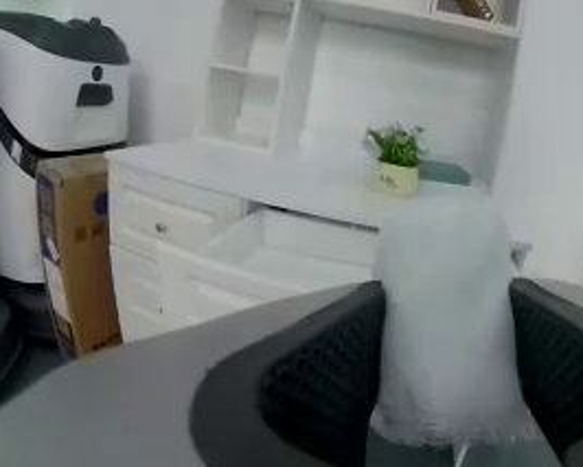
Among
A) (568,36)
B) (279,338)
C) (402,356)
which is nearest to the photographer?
(279,338)

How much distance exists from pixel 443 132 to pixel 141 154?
0.941 meters

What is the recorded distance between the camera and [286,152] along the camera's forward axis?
1147mm

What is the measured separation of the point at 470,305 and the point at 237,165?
87.4 cm

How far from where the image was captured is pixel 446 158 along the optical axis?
3.546 ft

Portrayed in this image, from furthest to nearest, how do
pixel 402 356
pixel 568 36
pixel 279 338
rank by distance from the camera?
pixel 568 36 > pixel 402 356 > pixel 279 338

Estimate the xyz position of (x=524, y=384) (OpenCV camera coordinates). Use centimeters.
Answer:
(7.2, 5.9, 9.7)

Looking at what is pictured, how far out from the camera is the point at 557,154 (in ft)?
3.018

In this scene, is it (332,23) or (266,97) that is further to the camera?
(266,97)

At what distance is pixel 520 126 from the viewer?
93.3 centimetres

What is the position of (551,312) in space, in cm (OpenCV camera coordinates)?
(6.9, 2.8, 7.8)

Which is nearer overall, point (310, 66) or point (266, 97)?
point (310, 66)

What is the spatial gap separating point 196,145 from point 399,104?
27.13 inches

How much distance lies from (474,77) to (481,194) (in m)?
0.447

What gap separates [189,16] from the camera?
4.156 feet

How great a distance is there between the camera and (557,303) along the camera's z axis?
7.9cm

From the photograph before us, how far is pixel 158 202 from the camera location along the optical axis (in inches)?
32.46

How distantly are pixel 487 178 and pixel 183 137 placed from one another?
1219 mm

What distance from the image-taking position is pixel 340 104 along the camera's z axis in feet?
3.789

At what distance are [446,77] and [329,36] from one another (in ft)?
1.517

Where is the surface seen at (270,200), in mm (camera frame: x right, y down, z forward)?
(-43, -65, 716)

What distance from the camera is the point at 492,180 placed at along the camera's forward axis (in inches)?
34.16

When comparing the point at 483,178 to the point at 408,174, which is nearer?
the point at 408,174
